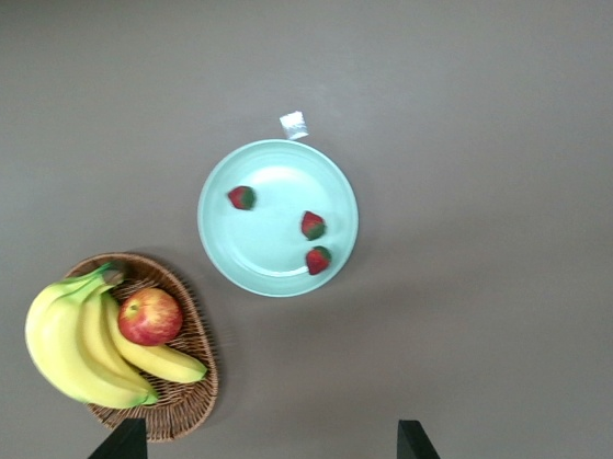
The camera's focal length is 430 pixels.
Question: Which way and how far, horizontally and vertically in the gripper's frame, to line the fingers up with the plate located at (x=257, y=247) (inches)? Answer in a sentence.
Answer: The sideways and vertical offset from the gripper's axis to the plate located at (x=257, y=247) is 1.9 inches left and 2.1 inches up.

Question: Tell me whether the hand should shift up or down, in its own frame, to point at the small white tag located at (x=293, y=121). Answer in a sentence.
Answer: To aim directly at the small white tag located at (x=293, y=121), the end effector must shift, in its own frame, up.

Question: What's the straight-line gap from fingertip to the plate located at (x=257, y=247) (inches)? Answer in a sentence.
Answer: Right now, the plate located at (x=257, y=247) is 16.0 inches from the gripper tips.

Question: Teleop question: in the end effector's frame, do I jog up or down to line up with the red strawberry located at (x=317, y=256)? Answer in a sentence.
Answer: In the tool frame, pointing straight at the red strawberry located at (x=317, y=256) requires the gripper to move up.

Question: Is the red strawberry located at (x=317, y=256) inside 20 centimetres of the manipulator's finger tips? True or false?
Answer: False

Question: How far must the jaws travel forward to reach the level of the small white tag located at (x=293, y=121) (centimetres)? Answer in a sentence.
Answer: Projected onto the approach axis, the distance from the fingertips to the small white tag located at (x=293, y=121) comes to 38.0 centimetres.

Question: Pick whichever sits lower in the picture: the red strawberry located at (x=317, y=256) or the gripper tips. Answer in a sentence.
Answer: In the picture, the gripper tips appear lower than the red strawberry located at (x=317, y=256).

